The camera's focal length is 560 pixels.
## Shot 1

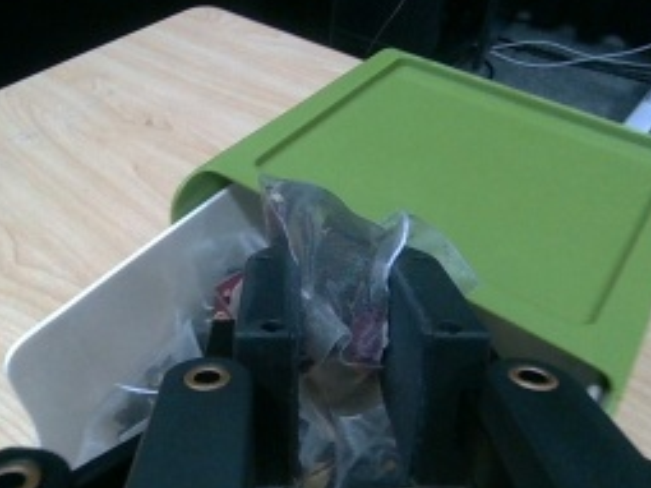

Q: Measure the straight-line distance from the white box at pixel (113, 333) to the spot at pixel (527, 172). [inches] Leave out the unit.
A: 6.1
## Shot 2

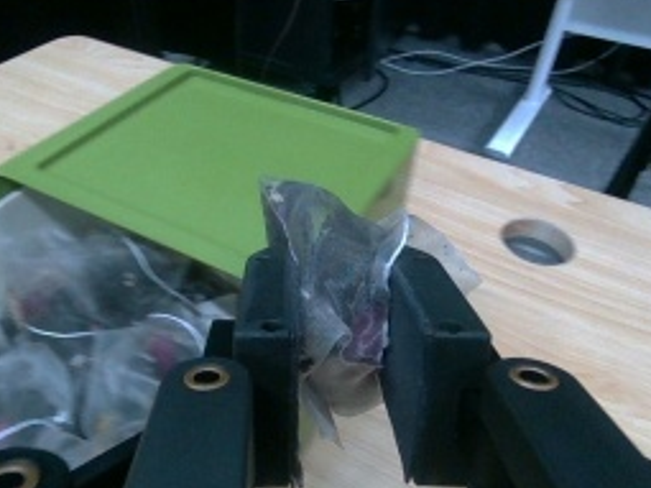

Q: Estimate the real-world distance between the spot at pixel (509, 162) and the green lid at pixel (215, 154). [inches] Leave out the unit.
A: 56.3
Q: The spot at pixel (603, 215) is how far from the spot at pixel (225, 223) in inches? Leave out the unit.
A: 13.1
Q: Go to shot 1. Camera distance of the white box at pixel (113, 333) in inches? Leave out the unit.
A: 7.0
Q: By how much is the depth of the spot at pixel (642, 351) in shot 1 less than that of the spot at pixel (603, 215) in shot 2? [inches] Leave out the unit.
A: 4.8
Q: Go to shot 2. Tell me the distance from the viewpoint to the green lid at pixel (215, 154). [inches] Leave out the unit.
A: 9.4
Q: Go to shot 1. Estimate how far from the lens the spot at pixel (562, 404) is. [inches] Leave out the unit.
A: 2.6
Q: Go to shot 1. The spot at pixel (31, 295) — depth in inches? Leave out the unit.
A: 12.1
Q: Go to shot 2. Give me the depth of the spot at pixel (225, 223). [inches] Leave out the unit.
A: 7.9
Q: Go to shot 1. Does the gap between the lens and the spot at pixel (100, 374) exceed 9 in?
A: no
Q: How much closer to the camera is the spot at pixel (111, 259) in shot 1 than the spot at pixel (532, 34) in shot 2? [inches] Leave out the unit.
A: 64.7
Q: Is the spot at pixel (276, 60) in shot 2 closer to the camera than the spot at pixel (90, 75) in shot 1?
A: no
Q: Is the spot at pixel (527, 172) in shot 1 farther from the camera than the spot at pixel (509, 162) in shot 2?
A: no
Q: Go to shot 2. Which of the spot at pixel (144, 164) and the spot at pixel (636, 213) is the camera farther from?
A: spot at pixel (636, 213)
